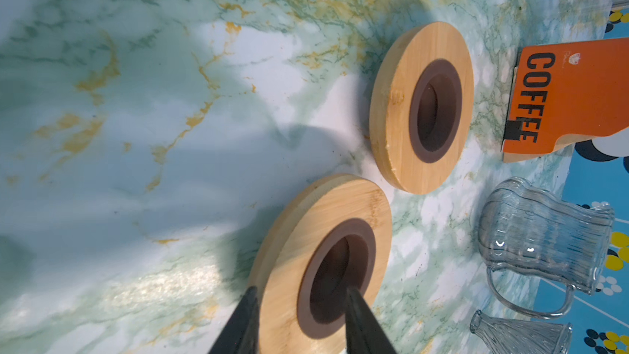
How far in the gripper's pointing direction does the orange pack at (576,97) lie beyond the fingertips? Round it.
18 centimetres
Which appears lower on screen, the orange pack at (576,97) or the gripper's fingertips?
The gripper's fingertips
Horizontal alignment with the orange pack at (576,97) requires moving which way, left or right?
Right
